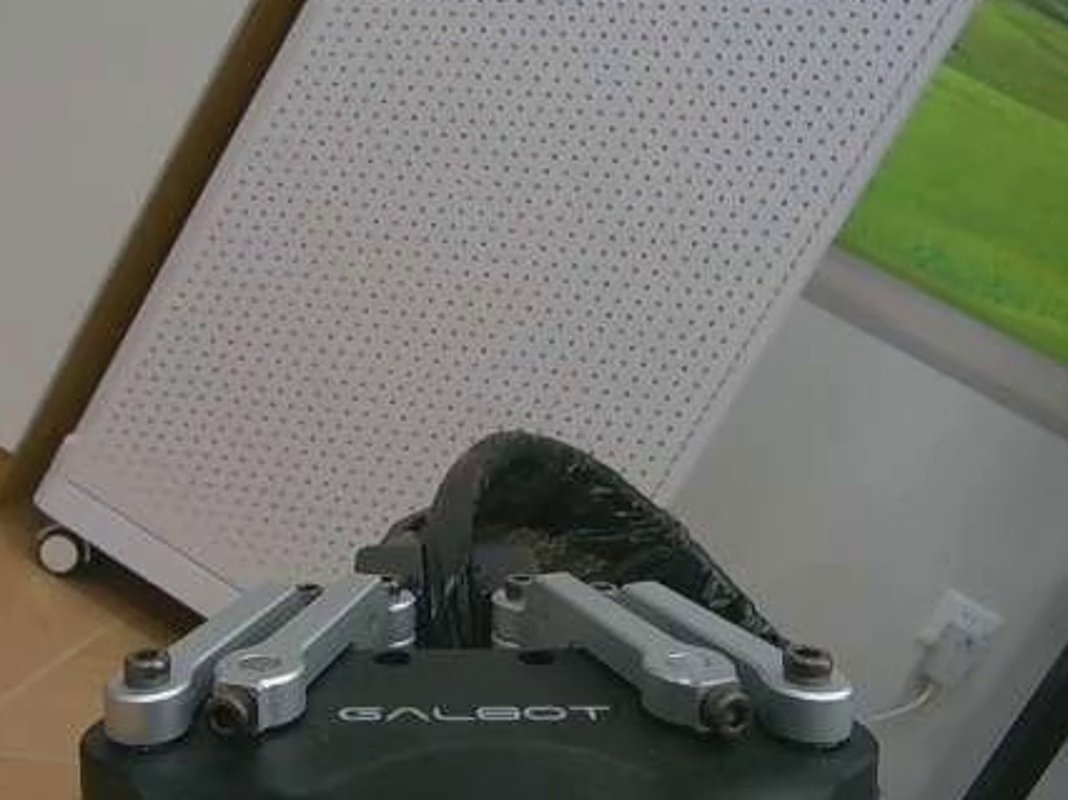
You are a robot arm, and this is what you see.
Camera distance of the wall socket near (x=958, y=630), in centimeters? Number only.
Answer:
136.4
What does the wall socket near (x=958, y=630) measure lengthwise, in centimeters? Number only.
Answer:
12.3
